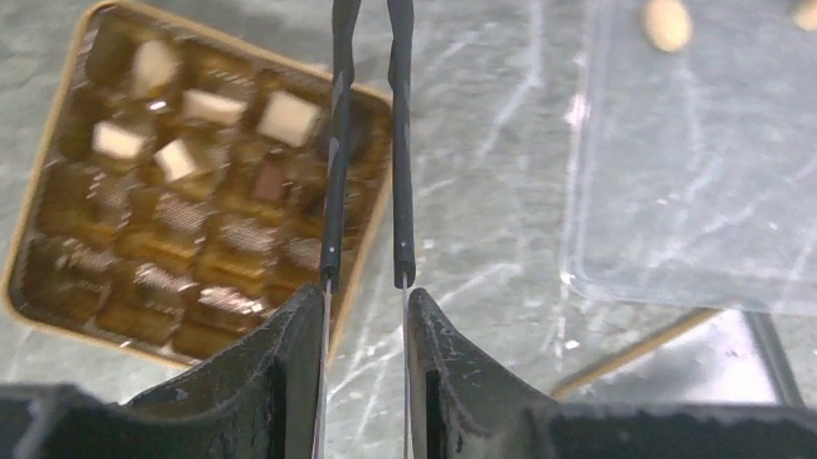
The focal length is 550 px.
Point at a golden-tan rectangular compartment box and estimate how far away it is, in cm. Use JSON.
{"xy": [158, 262], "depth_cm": 30.3}
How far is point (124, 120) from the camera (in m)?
0.30
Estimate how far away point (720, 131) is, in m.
0.39
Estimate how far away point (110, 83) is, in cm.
29.4
